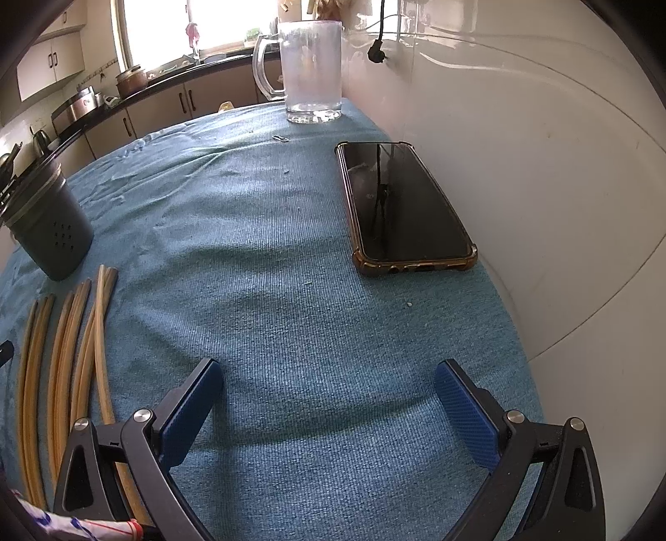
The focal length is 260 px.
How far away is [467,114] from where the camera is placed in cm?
24.0

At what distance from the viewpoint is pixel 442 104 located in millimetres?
281

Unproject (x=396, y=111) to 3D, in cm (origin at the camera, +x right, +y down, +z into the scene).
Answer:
(13.9, -36.2, 42.2)

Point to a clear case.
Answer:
(402,204)

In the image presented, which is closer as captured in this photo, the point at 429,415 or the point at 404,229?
the point at 429,415

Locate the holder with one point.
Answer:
(52, 225)

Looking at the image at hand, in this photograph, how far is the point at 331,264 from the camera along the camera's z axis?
148 mm

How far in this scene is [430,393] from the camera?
105mm

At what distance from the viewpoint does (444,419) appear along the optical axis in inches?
3.79

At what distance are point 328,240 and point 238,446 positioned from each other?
0.126 m

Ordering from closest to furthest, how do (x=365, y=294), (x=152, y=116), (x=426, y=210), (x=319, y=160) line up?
1. (x=365, y=294)
2. (x=426, y=210)
3. (x=319, y=160)
4. (x=152, y=116)

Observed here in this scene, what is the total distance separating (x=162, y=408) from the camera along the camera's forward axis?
67mm

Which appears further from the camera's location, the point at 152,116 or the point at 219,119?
the point at 152,116

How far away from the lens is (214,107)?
0.982 m

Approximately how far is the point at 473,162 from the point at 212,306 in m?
0.335

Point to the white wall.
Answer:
(541,167)

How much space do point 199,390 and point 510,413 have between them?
11.4 centimetres

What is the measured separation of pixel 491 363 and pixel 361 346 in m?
0.071

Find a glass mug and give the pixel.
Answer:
(310, 67)

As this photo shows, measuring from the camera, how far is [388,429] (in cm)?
9.6

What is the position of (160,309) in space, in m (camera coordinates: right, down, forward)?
(-0.102, 0.013, 0.130)
